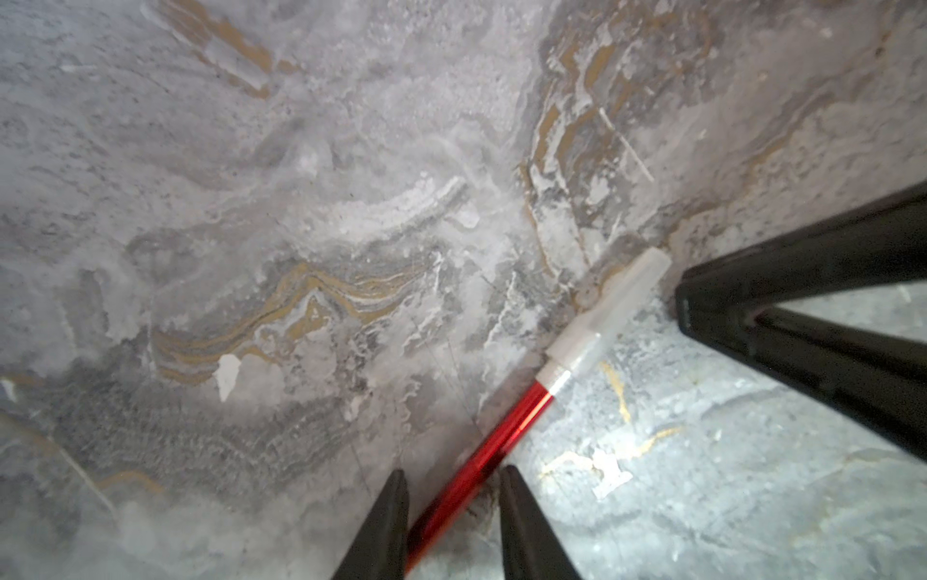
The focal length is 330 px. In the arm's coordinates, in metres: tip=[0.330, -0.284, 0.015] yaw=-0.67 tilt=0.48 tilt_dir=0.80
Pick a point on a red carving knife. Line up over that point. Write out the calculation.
Red carving knife: pixel (502, 432)
Spot straight below the gripper: (455, 480)
Offset right in the picture: about 0.014 m
Offset up in the picture: about 0.013 m
Picture right, in the arm's axes = (cos(yaw), sin(yaw)) = (cos(-0.67), sin(-0.67)) = (0.784, -0.621)
Picture up, in the arm's axes = (-sin(yaw), cos(yaw)) = (0.621, 0.784)
Move = offset right * picture right + offset up * picture up = 0.014 * (0.784, -0.621) + 0.013 * (0.621, 0.784) = (0.019, 0.001) m
Goal = tip + move = (0.330, -0.284) + (0.019, 0.001) = (0.349, -0.283) m
Length of the move = sqrt(0.019^2 + 0.001^2) = 0.019 m
Lined up already (within 0.02 m)? 0.019 < 0.02, so yes
